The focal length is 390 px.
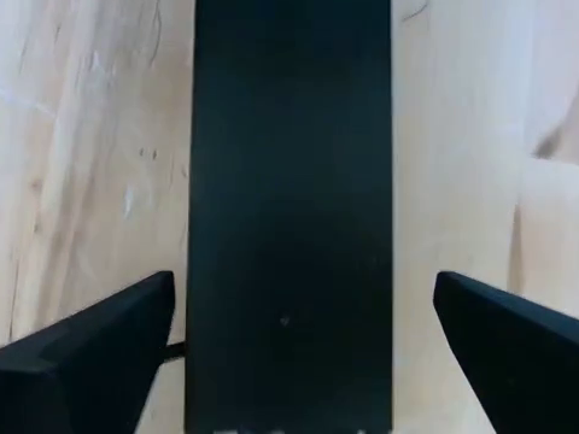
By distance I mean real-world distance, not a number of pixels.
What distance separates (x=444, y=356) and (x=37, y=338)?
0.14 meters

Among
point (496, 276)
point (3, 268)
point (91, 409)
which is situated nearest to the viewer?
point (91, 409)

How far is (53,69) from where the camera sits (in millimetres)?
144

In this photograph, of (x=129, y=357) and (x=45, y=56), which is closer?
(x=129, y=357)

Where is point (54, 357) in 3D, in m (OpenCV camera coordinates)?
(-0.037, 0.022, 0.058)

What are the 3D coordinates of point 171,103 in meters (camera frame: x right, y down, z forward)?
(-0.047, -0.045, 0.151)

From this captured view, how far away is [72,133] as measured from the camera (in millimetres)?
144

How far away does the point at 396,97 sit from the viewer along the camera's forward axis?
0.513ft

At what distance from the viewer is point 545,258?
160 mm

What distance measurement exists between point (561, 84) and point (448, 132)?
0.05 meters

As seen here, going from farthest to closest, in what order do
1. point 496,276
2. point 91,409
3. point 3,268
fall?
point 496,276 > point 3,268 > point 91,409

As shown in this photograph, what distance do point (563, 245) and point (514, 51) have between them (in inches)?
3.16

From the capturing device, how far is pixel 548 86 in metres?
0.17

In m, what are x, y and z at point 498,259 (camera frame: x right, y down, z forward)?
(0.081, 0.017, 0.157)

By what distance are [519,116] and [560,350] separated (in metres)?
0.12

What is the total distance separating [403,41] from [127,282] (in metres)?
0.14

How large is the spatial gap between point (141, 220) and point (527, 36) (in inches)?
6.75

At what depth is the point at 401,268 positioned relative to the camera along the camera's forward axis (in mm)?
151

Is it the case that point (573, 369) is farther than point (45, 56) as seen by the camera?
No

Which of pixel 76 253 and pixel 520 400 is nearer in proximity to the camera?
pixel 520 400

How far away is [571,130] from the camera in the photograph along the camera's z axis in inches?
6.51

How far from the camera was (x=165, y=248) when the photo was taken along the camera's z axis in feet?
0.48

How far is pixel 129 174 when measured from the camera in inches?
5.74
